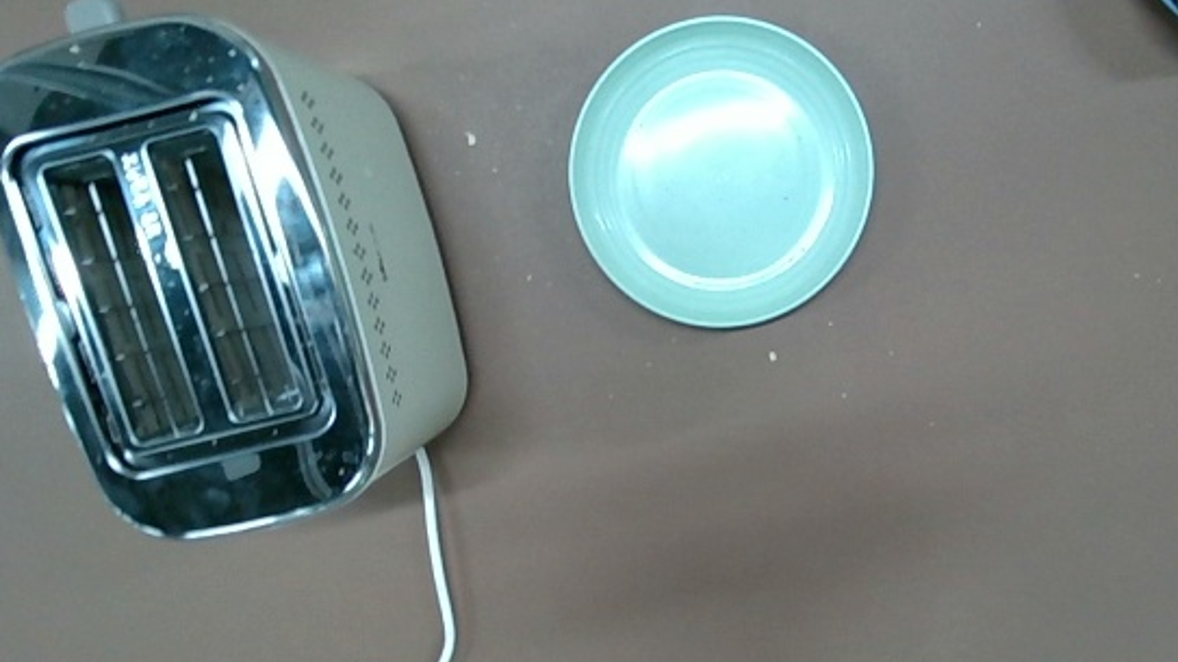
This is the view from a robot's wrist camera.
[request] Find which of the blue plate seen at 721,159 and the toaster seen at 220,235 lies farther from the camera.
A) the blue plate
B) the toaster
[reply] A
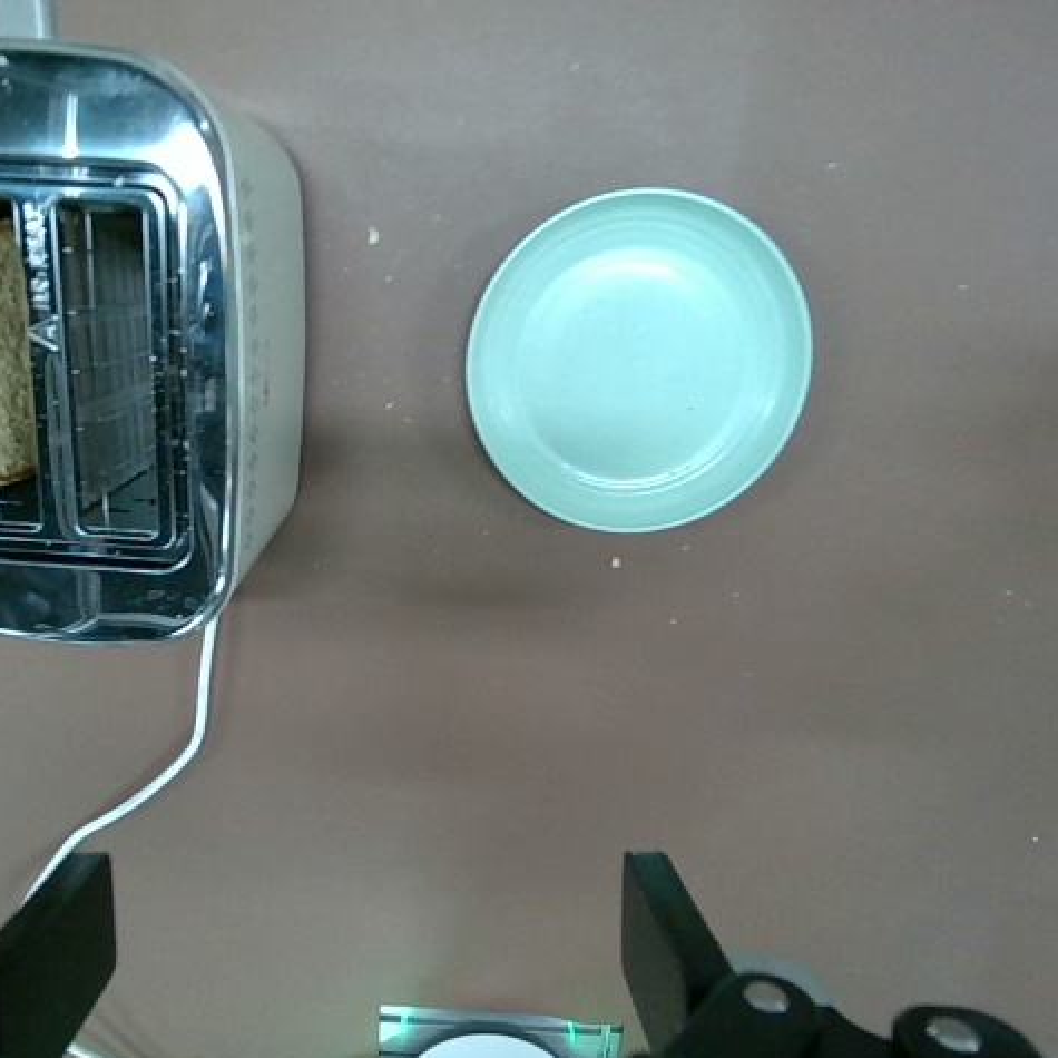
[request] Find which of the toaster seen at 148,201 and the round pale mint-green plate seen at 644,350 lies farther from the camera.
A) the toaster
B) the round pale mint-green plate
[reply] B
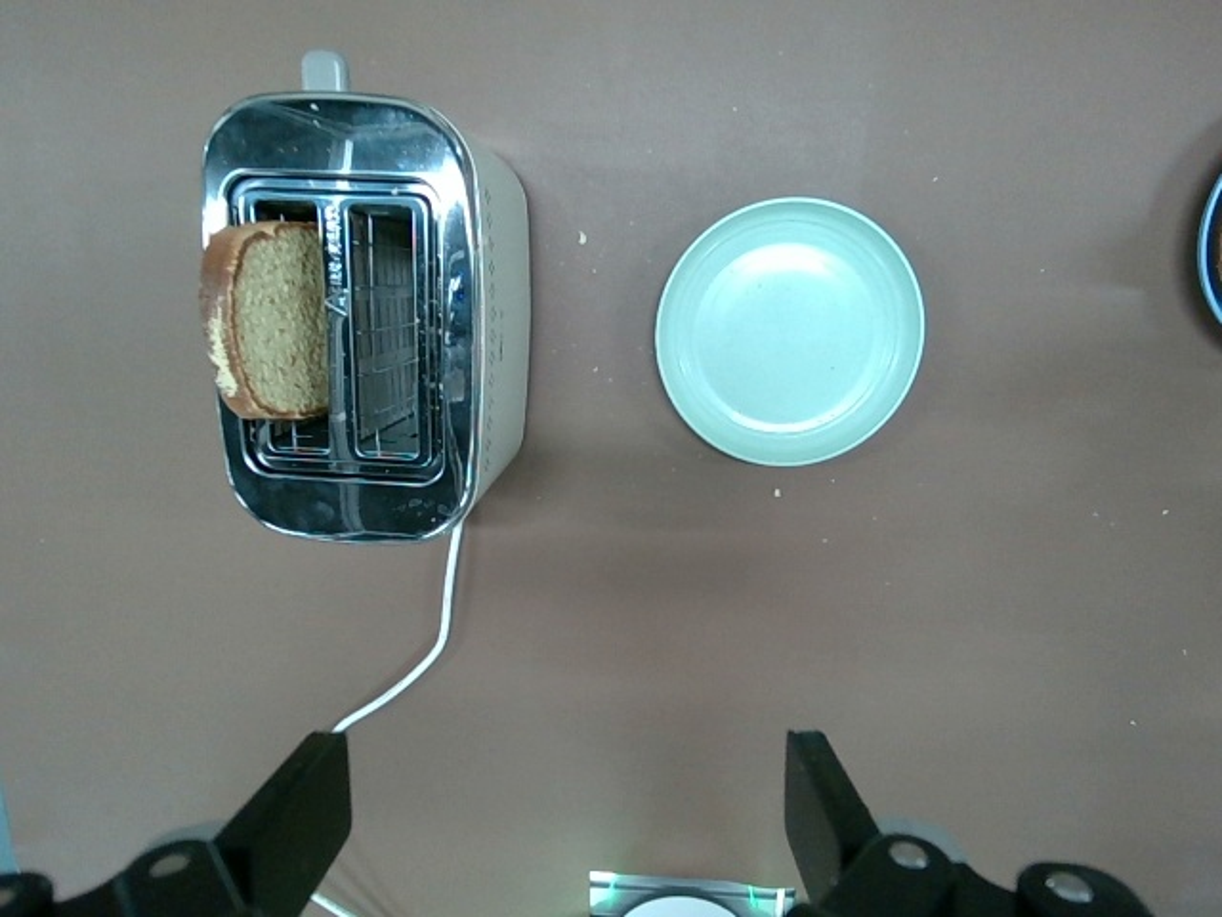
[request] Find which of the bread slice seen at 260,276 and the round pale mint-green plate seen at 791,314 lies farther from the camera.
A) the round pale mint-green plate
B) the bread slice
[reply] A
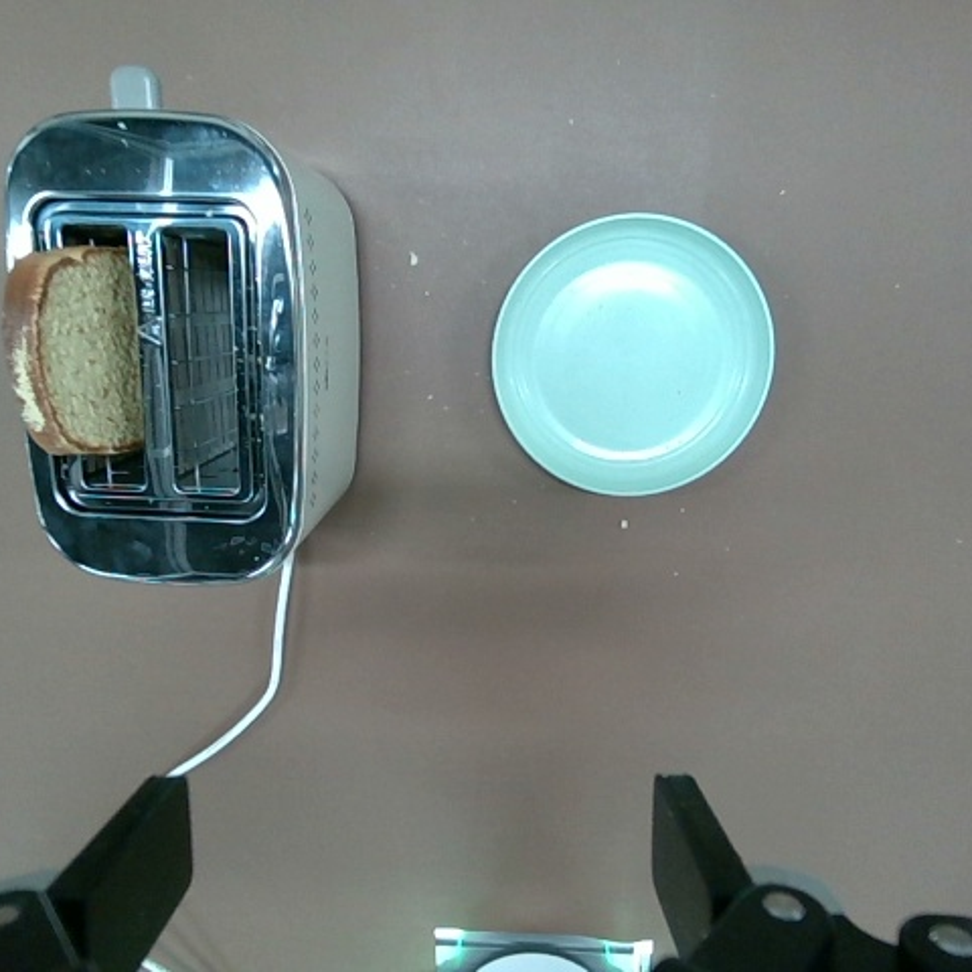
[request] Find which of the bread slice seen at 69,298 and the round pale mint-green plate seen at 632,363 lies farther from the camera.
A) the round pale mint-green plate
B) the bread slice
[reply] A
